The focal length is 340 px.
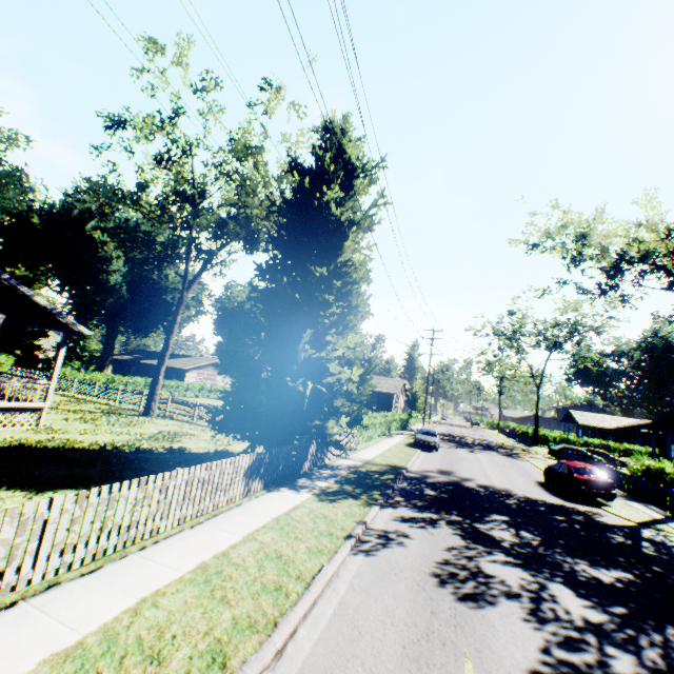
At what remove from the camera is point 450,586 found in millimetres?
6773

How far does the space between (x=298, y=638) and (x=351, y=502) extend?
6112 millimetres

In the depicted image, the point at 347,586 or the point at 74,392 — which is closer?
the point at 347,586

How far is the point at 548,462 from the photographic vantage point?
1196 inches

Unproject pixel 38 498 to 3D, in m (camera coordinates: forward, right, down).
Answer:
(7.88, -6.98, 3.78)

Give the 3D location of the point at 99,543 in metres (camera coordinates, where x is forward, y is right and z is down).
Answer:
(5.78, -4.07, 3.55)

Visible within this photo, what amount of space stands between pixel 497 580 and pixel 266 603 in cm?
512

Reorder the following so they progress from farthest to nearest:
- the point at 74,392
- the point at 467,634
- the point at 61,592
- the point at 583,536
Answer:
1. the point at 74,392
2. the point at 583,536
3. the point at 467,634
4. the point at 61,592

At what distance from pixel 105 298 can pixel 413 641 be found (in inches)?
1799

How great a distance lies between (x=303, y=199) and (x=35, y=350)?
221ft

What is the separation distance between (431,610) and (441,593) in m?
0.71

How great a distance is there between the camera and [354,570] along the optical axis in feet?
22.5

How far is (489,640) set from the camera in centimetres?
530

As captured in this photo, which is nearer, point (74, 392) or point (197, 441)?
point (197, 441)

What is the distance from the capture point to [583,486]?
16.6m

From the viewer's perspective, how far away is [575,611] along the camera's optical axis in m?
6.52

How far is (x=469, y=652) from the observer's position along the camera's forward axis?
16.3 ft

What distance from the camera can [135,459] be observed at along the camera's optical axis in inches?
473

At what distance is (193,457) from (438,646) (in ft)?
37.5

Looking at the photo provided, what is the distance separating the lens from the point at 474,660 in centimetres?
482

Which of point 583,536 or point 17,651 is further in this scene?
point 583,536

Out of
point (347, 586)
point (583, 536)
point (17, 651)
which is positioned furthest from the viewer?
point (583, 536)

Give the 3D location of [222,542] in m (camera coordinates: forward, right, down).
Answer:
(6.92, -2.35, 4.23)
